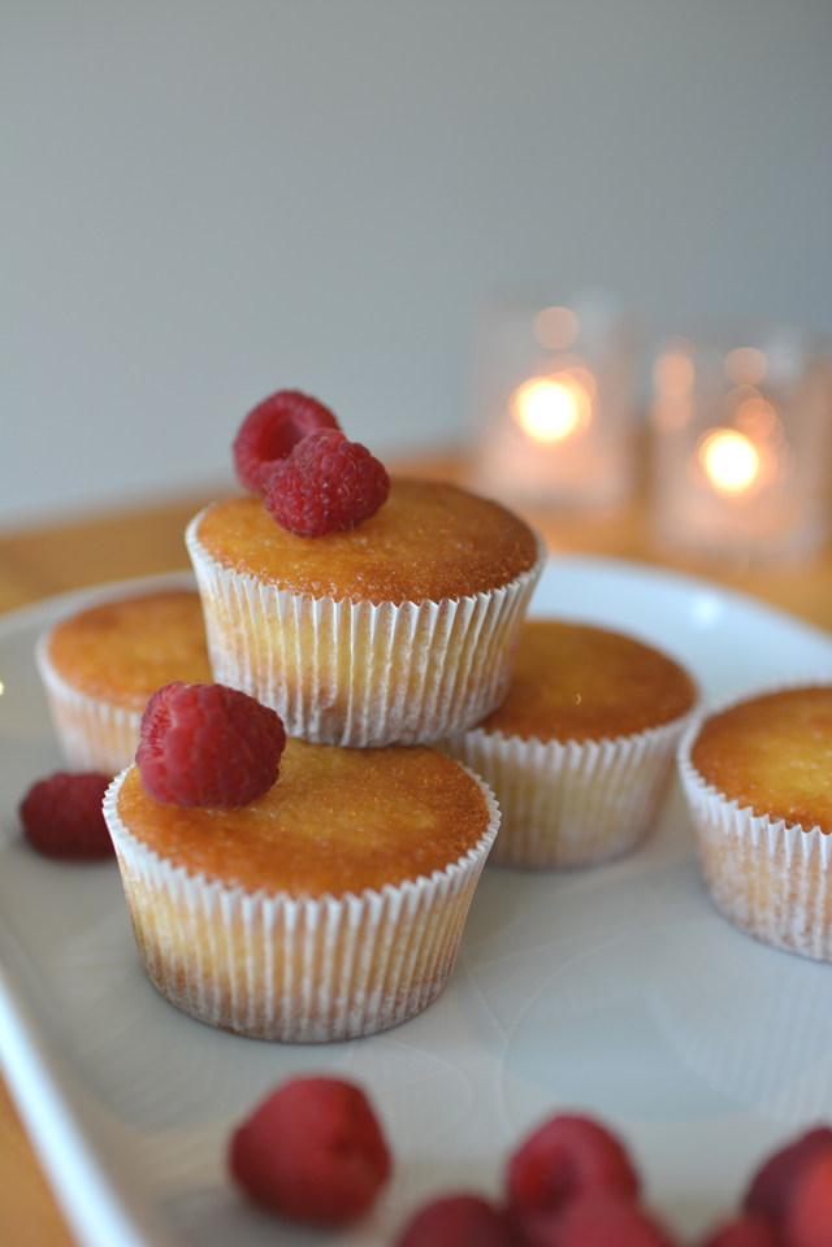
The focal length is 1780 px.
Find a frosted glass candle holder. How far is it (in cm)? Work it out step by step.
Position in the image: (555, 399)
Edge pixels: (555, 295), (555, 505)
Size in pixels = 505 - 295 = 210 px
Real size ≈ 6.8 cm
Depth = focal length × real size / size in pixels = 1780 × 6.8 / 210 = 57.6 cm
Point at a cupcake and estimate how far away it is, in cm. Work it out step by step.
Position in the image: (307, 889)
Edge pixels: (131, 916), (486, 854)
Size in pixels = √((486 - 131)² + (916 - 854)²) = 360 px
Real size ≈ 6.2 cm
Depth = focal length × real size / size in pixels = 1780 × 6.2 / 360 = 30.7 cm
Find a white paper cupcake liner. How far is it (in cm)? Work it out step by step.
Position in the image: (295, 942)
Edge pixels: (135, 934), (455, 954)
Size in pixels = √((455 - 135)² + (954 - 934)²) = 321 px
Real size ≈ 5.5 cm
Depth = focal length × real size / size in pixels = 1780 × 5.5 / 321 = 30.5 cm
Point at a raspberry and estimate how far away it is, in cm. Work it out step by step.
Position in the image: (312, 1152)
Edge pixels: (232, 1141), (389, 1163)
Size in pixels = √((389 - 232)² + (1163 - 1141)²) = 159 px
Real size ≈ 2.4 cm
Depth = focal length × real size / size in pixels = 1780 × 2.4 / 159 = 26.9 cm
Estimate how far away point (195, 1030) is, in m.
0.309
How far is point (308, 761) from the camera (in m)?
0.330
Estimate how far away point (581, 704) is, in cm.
36.9
